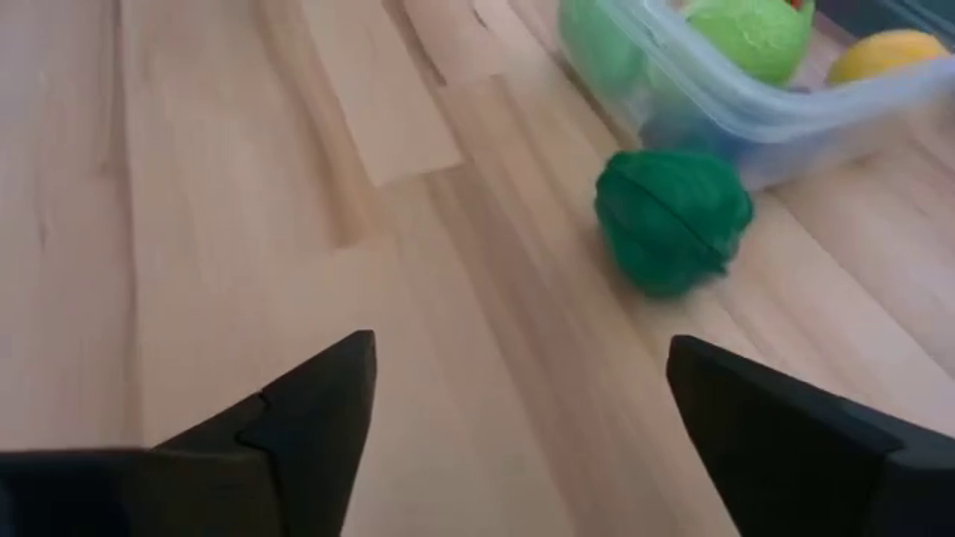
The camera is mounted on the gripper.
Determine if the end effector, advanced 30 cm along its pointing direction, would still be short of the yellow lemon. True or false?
False.
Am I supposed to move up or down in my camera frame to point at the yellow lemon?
Up.
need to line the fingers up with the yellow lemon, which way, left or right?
Right.
